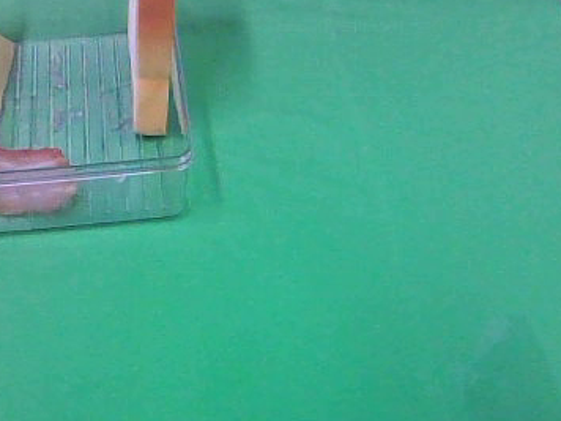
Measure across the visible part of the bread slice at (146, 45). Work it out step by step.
Physical size ≈ 2.3 cm
Opposite edges: (130, 44), (172, 47)
Apparent size = √((172 - 130)² + (47 - 44)²) = 42 px
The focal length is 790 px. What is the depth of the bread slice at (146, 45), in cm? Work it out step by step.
Depth = focal length · physical size / apparent size = 790 · 2.3 / 42 = 43.3 cm
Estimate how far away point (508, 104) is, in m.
0.489
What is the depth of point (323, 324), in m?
0.399
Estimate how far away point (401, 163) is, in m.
0.463
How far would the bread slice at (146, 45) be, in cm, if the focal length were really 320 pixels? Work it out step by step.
Depth = focal length · physical size / apparent size = 320 · 2.3 / 42 = 17.5 cm
